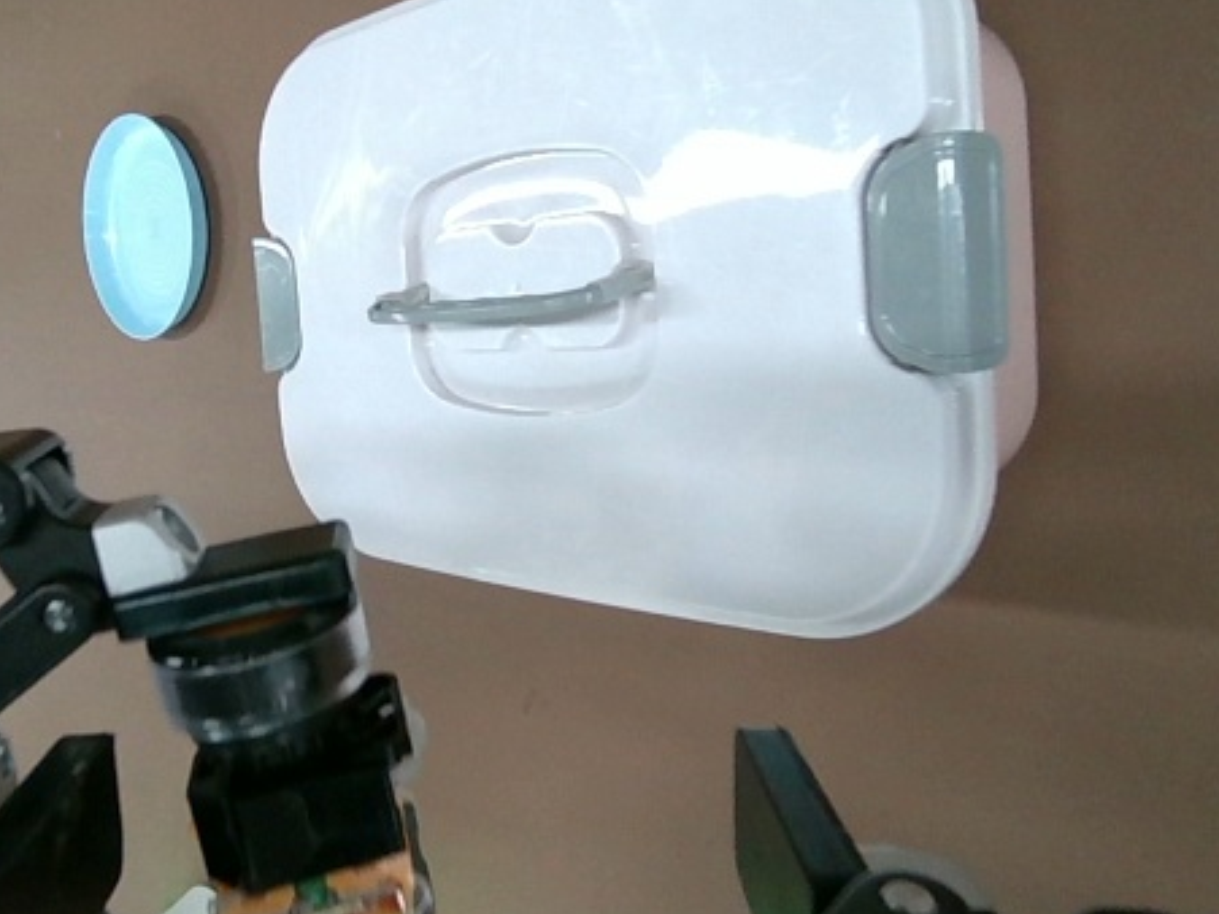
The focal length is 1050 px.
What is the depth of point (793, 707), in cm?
50.9
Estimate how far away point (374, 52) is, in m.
0.434
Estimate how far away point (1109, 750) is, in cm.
41.1
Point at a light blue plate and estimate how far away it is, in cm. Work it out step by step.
Pixel: (144, 201)
Edge pixels: (147, 117), (147, 339)
Size in pixels = 339 − 117 = 222 px
Real size ≈ 18.3 cm
Depth = focal length × real size ÷ size in pixels = 1050 × 18.3 ÷ 222 = 86.6 cm
